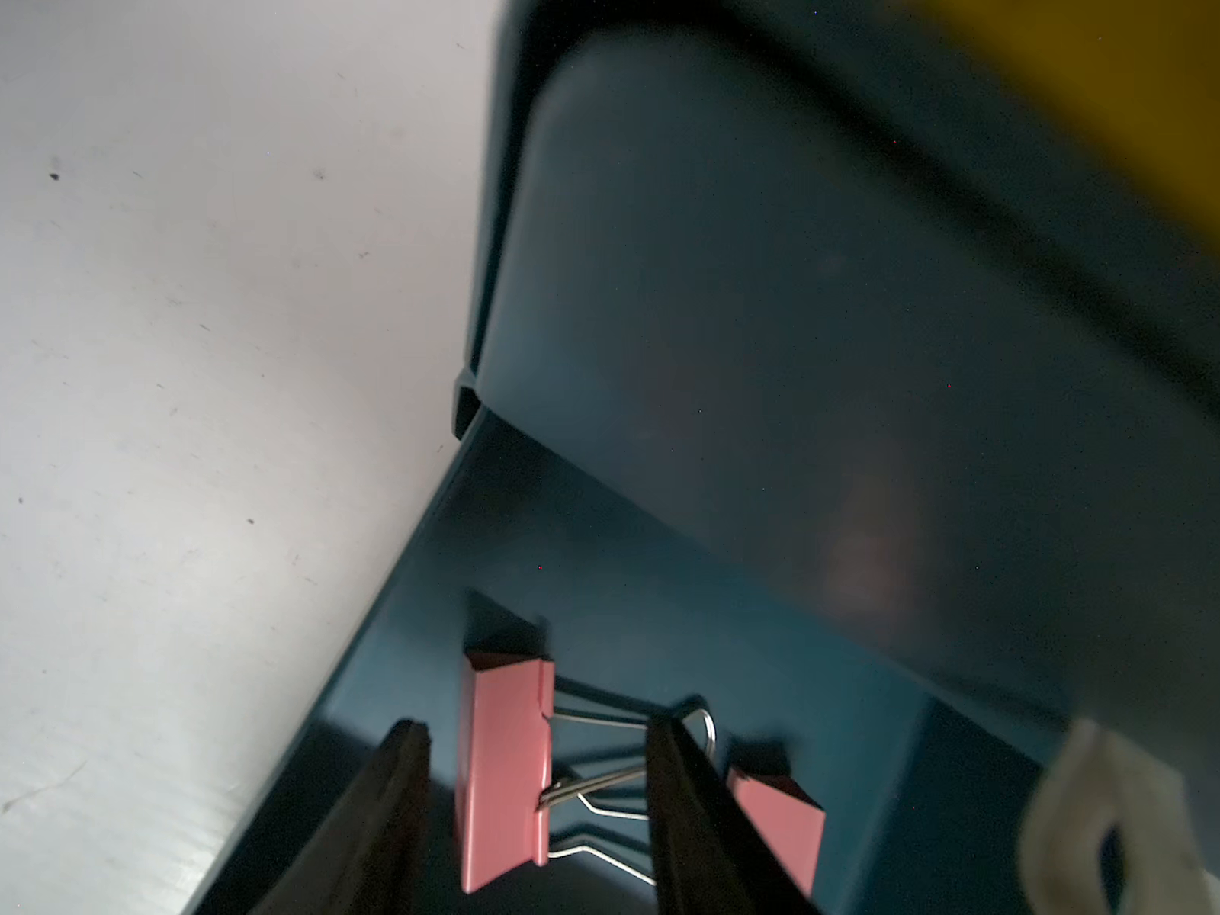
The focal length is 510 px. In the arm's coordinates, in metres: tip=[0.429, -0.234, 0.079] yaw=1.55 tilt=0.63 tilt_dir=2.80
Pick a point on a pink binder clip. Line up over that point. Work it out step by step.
Pink binder clip: at (779, 808)
Spot straight below the gripper: (500, 664)
Error right in the image ≈ 0.085 m
Error up in the image ≈ -0.043 m
Image right, in the arm's axes = (cos(yaw), sin(yaw)) = (cos(1.55), sin(1.55)) = (0.021, 1.000)
Image up, in the arm's axes = (-sin(yaw), cos(yaw)) = (-1.000, 0.021)
Move = error right × image right + error up × image up = 0.085 × (0.021, 1.000) + (-0.043) × (-1.000, 0.021) = (0.045, 0.084) m
Target = tip + move = (0.429, -0.234) + (0.045, 0.084) = (0.474, -0.150) m
Length of the move = √(0.045² + 0.084²) = 0.095 m
Already lined up (within 0.02 m)? 0.095 ≥ 0.02, so no
